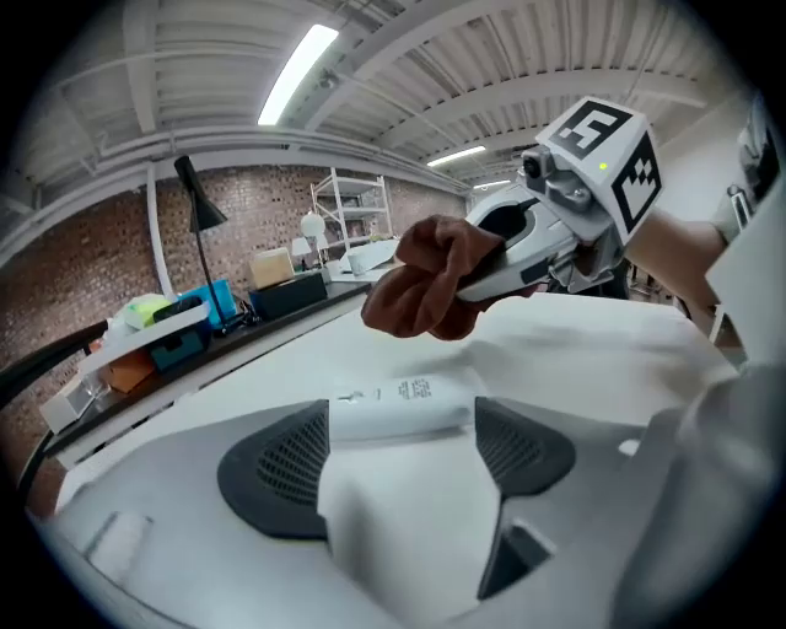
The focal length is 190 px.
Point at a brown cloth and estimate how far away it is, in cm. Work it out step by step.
Location: (413, 300)
Endpoints: (416, 335), (471, 224)
Apparent span = sqrt((471 - 416)**2 + (335 - 224)**2) = 124 px
Physical span ~ 9.3 cm
Distance = focal length * physical span / apparent span = 190 * 9.3 / 124 = 14.3 cm
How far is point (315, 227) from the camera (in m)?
0.898
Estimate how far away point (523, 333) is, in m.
0.210
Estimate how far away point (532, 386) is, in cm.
13.5
